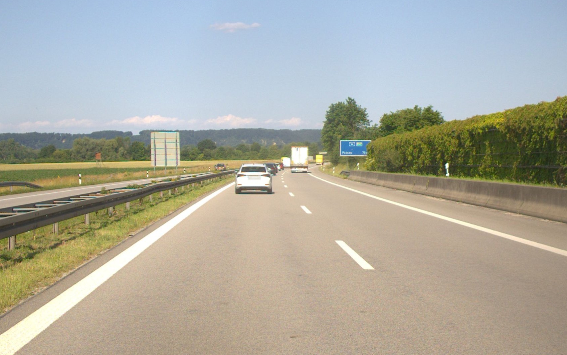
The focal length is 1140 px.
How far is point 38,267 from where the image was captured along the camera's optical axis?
15.9 m

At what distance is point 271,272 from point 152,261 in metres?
2.43

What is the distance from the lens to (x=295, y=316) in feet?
38.1

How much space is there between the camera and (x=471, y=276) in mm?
15655

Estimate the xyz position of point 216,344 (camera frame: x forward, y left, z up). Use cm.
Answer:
(981, 57, -142)

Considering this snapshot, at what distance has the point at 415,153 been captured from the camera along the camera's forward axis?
7821 centimetres

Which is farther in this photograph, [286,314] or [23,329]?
[286,314]

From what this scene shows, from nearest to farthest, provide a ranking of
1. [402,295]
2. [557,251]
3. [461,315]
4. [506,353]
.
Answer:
[506,353], [461,315], [402,295], [557,251]

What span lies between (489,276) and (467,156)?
4164 cm

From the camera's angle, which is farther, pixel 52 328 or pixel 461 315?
pixel 461 315

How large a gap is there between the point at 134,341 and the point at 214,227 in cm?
1627

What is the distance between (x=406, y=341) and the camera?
33.0ft

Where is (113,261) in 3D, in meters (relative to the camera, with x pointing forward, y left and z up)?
(17.46, 2.60, -1.28)

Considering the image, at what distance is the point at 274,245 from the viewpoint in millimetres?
20811

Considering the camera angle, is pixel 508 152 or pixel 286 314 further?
pixel 508 152

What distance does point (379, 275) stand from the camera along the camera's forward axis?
51.4 feet

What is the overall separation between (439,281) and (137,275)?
4.09m

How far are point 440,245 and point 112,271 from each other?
7.45 m

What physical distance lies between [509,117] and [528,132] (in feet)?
9.94

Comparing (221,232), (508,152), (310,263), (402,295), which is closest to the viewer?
(402,295)

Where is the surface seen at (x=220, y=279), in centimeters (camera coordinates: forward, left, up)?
(1506, 83, -134)

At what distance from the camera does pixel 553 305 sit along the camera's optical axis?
12.6 meters

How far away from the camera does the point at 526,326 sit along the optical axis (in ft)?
36.3
